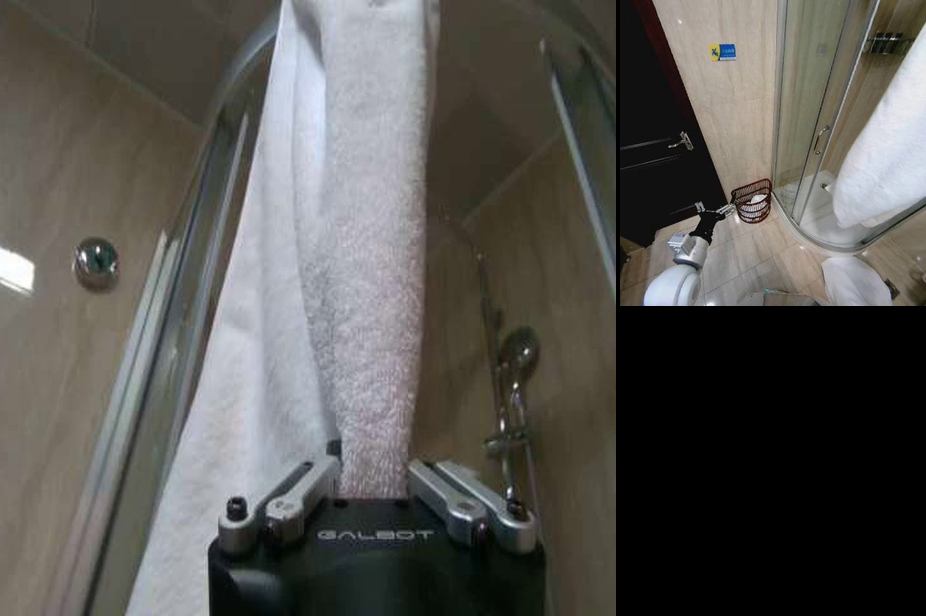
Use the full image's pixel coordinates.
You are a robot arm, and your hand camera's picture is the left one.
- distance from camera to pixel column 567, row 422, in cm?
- About 89.5 cm.
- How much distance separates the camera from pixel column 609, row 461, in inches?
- About 31.4 in.
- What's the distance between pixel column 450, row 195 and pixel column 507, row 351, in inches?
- About 16.8 in.
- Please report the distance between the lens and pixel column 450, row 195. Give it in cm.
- About 129.6 cm.
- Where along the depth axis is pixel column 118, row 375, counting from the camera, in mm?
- About 944 mm.
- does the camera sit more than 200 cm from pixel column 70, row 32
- No.
